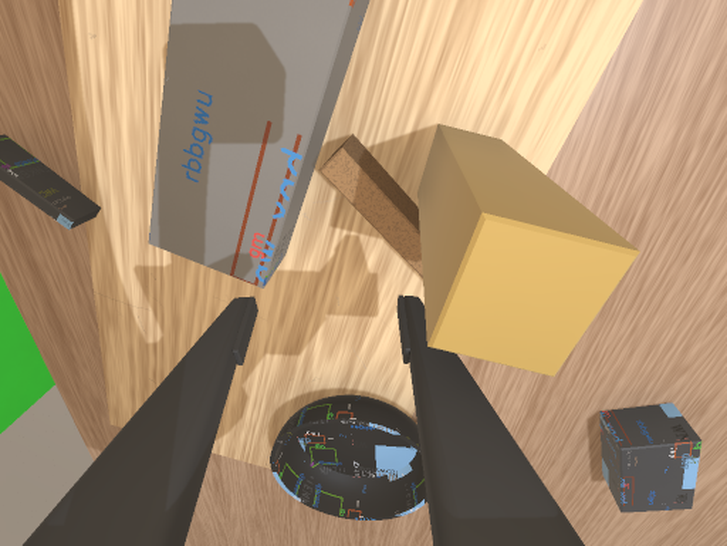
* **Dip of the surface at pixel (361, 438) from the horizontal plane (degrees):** 0
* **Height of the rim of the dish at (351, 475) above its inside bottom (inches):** 1.0
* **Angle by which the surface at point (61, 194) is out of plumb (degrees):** 0
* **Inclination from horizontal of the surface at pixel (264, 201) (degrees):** 0
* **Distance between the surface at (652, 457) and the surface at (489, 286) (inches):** 8.8
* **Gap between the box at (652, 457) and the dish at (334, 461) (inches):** 4.2
